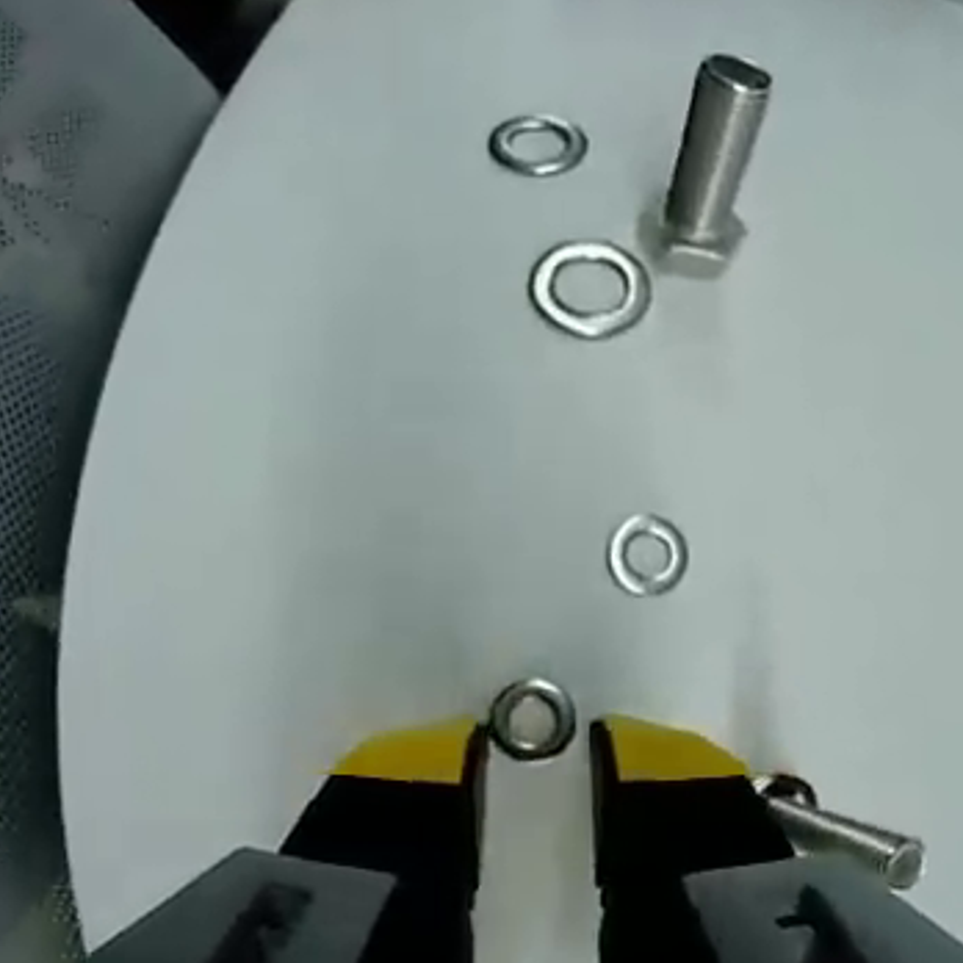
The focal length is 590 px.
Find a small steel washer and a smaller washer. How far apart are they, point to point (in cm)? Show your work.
Small steel washer: at (574, 145), depth: about 19.5 cm
Smaller washer: at (640, 527), depth: about 14.2 cm
Gap across the image: about 13.5 cm
Depth gap = 19.5 - 14.2 = 5.3 cm
Distance = sqrt(gap across the image^2 + depth gap^2) = sqrt(13.5^2 + 5.3^2) = 14.5 cm
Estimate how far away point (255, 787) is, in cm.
12.0
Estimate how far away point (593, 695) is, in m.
0.127
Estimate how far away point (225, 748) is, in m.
0.123
